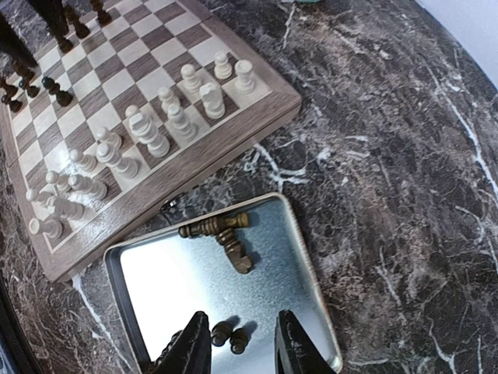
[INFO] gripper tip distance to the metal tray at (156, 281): 14.5 centimeters
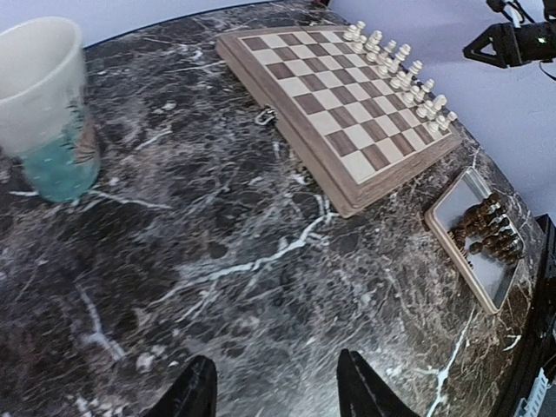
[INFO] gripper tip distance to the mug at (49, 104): 18.9 centimeters
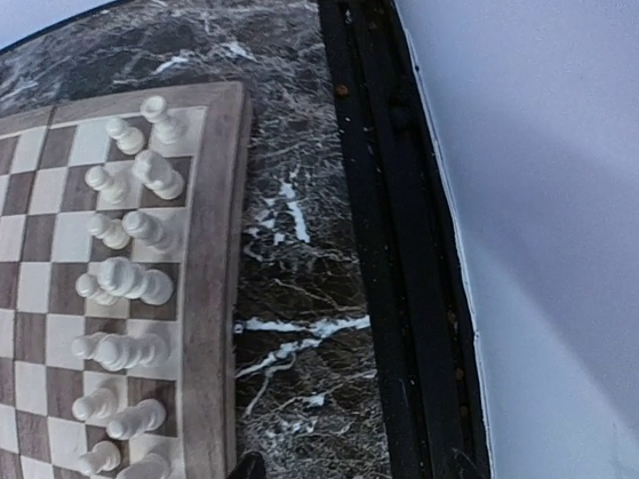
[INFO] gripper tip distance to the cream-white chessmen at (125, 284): 12.0 centimeters
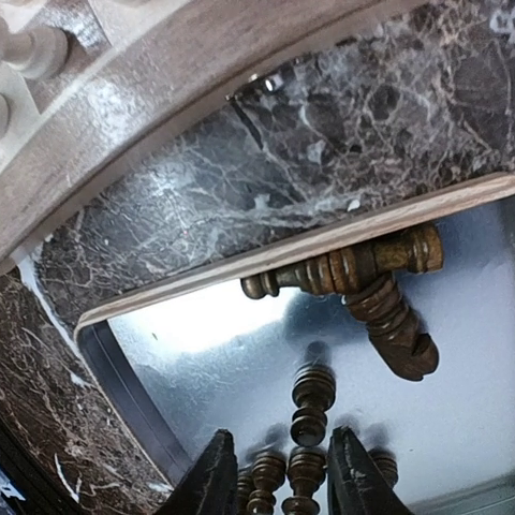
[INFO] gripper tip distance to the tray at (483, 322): 7.7 centimeters
